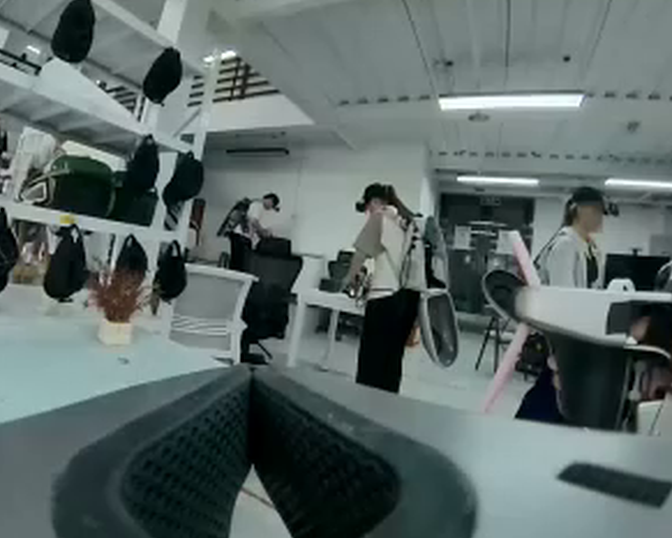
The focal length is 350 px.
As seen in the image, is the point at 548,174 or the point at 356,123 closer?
the point at 356,123

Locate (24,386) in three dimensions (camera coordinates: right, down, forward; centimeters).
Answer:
(-62.2, 28.4, 54.2)

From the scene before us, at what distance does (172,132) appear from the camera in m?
1.580

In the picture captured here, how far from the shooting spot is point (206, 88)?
148.6 centimetres

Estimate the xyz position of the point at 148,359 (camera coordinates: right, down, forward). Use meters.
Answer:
(-0.521, 0.280, 0.911)

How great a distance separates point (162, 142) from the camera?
1287 mm

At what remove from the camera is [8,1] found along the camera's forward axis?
28.41 inches

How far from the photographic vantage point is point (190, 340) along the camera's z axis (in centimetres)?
169.8

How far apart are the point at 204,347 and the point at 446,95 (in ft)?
8.978

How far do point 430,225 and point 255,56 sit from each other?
203.5 cm

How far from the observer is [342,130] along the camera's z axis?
4384mm

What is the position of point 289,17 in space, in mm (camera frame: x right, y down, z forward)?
(-280, -2023, 2355)

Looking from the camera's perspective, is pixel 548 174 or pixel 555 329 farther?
pixel 548 174

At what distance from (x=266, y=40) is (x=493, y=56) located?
202.8 centimetres

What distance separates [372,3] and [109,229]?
240.7cm

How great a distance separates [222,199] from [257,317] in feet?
11.714

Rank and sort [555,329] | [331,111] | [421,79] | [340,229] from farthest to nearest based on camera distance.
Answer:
[340,229], [331,111], [421,79], [555,329]

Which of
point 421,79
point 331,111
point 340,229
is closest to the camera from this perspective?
point 421,79

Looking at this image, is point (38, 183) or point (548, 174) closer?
point (38, 183)

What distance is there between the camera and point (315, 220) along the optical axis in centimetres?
503.3

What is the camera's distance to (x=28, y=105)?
0.937 m

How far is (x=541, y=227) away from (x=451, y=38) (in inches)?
156.16

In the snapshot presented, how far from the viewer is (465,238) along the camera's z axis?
563.7 centimetres
